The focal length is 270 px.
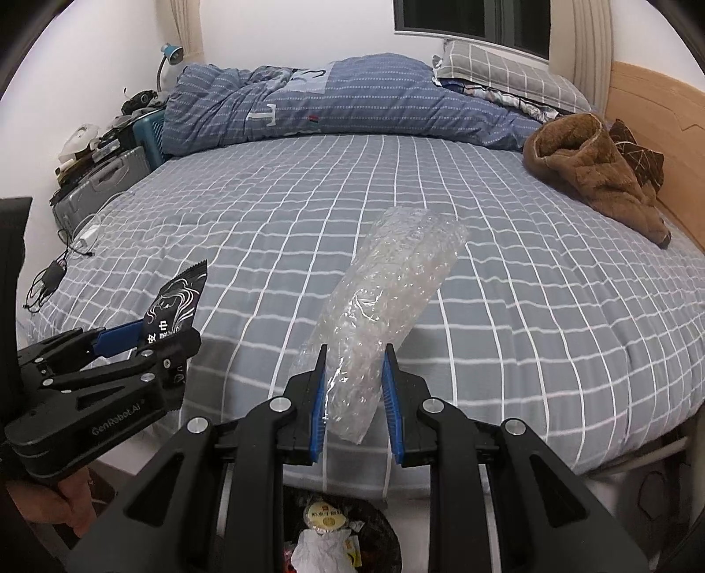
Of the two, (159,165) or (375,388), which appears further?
(159,165)

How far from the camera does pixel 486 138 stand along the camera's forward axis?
74.4cm

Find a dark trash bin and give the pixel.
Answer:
(384, 534)

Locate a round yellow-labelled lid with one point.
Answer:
(328, 516)

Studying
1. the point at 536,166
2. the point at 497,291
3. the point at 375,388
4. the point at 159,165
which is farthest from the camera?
the point at 159,165

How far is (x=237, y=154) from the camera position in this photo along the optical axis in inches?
30.14

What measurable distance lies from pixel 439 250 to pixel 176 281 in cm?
19.3

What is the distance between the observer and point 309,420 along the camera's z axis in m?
0.073

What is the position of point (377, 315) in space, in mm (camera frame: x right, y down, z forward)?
(10, 14, 140)

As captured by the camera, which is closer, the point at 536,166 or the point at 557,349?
the point at 557,349

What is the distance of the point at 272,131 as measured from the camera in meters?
0.841

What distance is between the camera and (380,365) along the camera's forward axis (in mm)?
129

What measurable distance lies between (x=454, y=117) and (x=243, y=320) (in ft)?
2.846

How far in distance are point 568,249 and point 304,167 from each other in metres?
0.583

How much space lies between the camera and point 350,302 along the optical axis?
5.75 inches

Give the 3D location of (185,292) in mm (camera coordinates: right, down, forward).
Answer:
(-126, 3, 168)

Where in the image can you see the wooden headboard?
[652,110]

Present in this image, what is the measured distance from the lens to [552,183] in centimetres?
51.9

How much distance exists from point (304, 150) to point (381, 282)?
731 millimetres

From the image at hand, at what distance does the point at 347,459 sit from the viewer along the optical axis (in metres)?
0.176
